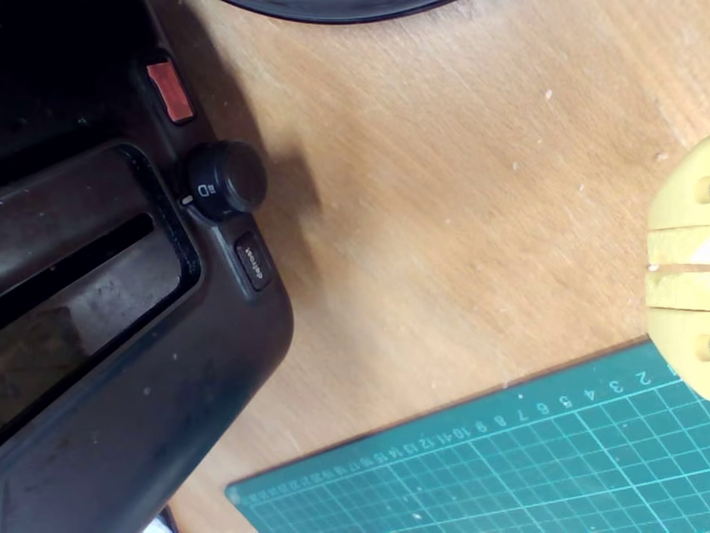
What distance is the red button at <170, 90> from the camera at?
26.2 centimeters.
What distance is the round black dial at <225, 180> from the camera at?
25.0 centimeters.
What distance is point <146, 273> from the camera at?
24.0 centimeters.
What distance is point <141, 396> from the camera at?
23.1 centimeters.
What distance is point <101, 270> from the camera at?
22.2 centimeters.
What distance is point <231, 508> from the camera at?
53.0 centimeters.
